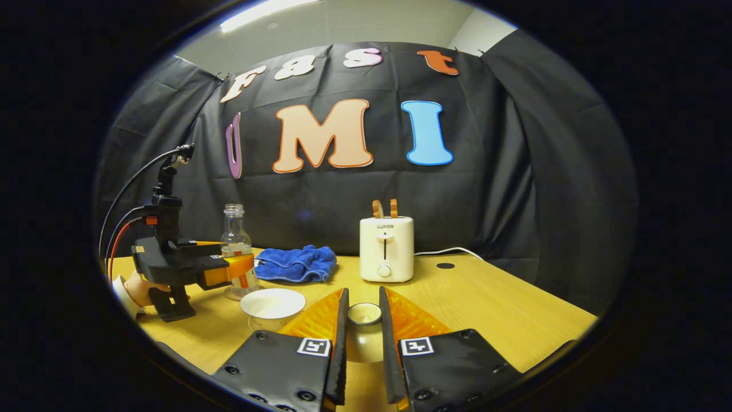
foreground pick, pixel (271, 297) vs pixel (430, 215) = Pixel (271, 297).
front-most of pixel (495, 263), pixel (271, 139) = Pixel (495, 263).
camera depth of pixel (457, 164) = 578 millimetres.
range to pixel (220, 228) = 679 millimetres.
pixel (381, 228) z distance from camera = 410 millimetres.
